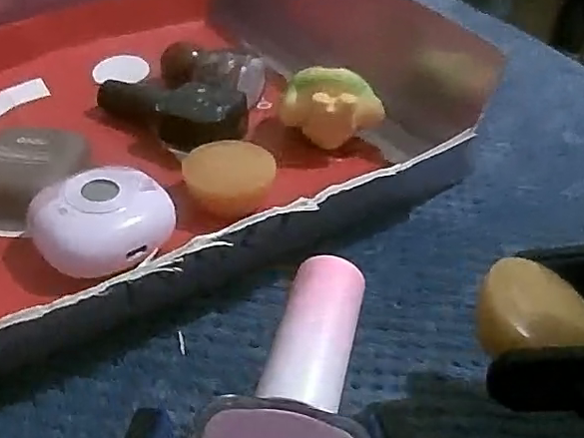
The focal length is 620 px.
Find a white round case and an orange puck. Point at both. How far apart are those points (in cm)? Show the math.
White round case: at (102, 221), depth ≈ 20.3 cm
Orange puck: at (229, 177), depth ≈ 24.1 cm
Gap across the image ≈ 4.6 cm
Depth gap = 24.1 - 20.3 = 3.8 cm
Total distance = √(gap across the image² + depth gap²) = √(4.6² + 3.8²) = 6.0 cm
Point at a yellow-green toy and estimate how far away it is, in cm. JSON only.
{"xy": [331, 102], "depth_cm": 26.4}
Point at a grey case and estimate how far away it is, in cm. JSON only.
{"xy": [27, 167], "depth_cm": 23.3}
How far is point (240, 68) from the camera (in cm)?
28.9
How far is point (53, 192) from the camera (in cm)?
21.0
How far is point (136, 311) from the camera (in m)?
0.194
